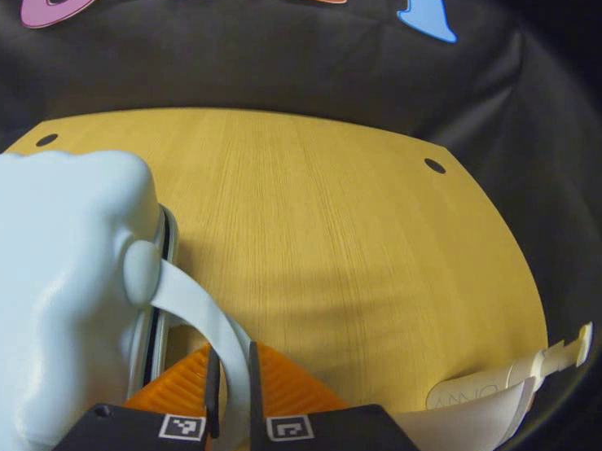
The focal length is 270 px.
1. If you stretched a string from the point at (103, 337) straight to the point at (305, 332), how long would it be? Answer in a sentence.
The direct distance between the point at (103, 337) and the point at (305, 332) works out to 17.2 cm.
2. How far into the scene is the point at (222, 137), counting from the camera? Answer in a sentence.
Relative to the camera, the point at (222, 137) sits at a depth of 40.8 cm.
3. Tell me the distance from the viewpoint to the point at (326, 373). Answer in a sentence.
The scene depth at the point at (326, 373) is 19.1 cm.
4. Checking: how far is the point at (357, 129) from my camera right now? Answer in a sentence.
The distance between the lens and the point at (357, 129) is 53.8 cm.
